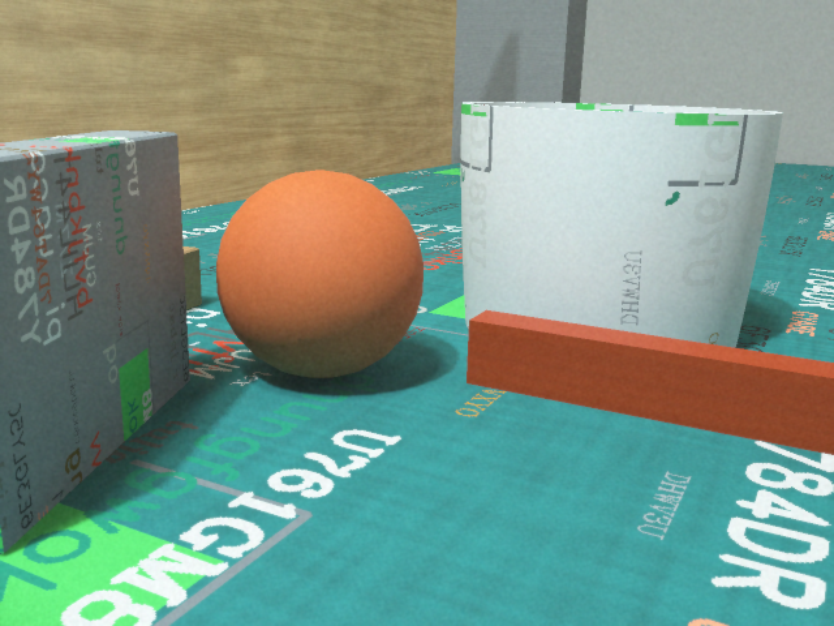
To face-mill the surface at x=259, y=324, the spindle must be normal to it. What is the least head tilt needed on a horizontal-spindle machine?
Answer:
14°.
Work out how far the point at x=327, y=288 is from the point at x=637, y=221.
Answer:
10.5 centimetres.
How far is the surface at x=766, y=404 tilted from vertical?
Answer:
0°.
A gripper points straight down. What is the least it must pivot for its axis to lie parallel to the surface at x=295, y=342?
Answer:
26°.
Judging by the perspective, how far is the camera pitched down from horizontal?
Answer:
16°.
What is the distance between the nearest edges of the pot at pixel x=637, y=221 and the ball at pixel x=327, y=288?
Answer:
3.3 centimetres.
